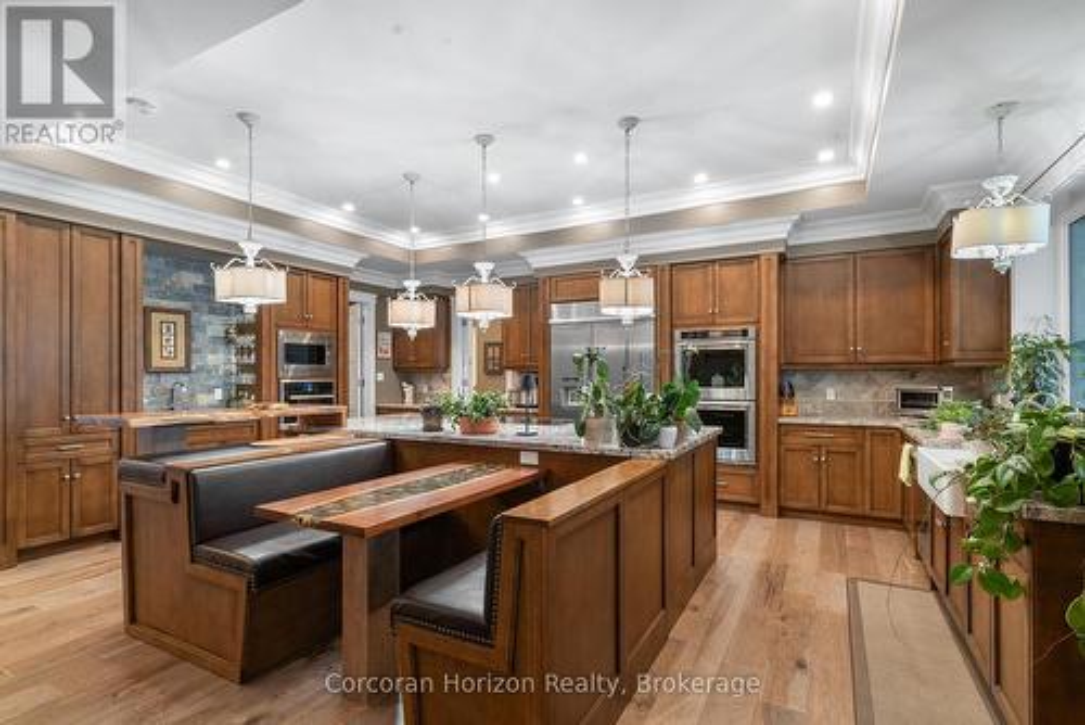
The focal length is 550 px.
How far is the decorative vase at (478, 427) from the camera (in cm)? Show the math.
Opposite edges: (458, 426), (499, 425)
True size ≈ 25.0 cm
Apparent size = √((499 - 458)² + (426 - 425)²) = 41 px
Distance = focal length × true size / apparent size = 550 × 25.0 / 41 = 335.4 cm
